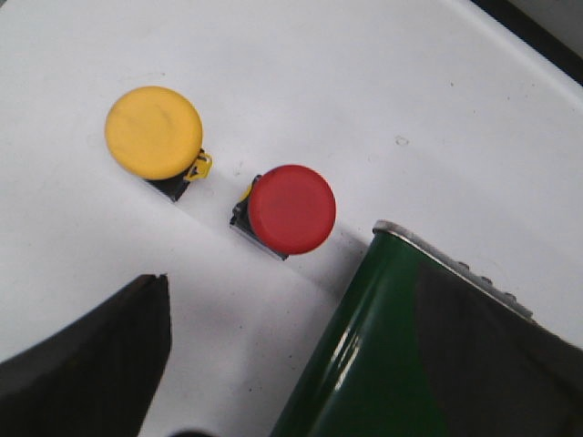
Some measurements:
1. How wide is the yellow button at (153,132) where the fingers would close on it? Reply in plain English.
Edge to edge, the yellow button at (153,132) spans 38 millimeters.
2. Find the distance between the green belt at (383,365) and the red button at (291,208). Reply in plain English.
The Euclidean distance from the green belt to the red button at (291,208) measures 80 millimeters.
